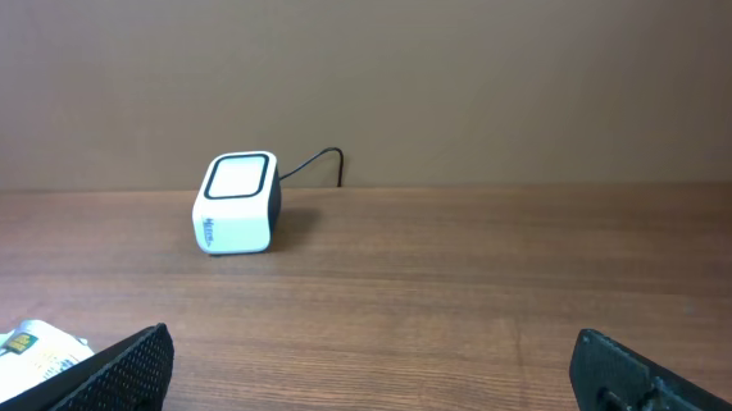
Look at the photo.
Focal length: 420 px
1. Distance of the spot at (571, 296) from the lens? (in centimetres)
The camera is 38.2 cm from the spot at (571, 296).
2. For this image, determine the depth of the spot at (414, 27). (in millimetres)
About 528 mm from the camera.
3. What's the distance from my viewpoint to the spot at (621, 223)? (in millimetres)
Its depth is about 488 mm.
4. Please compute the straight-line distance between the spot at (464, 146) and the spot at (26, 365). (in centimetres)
approx 52.1 cm
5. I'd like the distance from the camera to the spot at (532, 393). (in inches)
Maybe 11.6 in.
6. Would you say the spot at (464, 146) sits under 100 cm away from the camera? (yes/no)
Yes
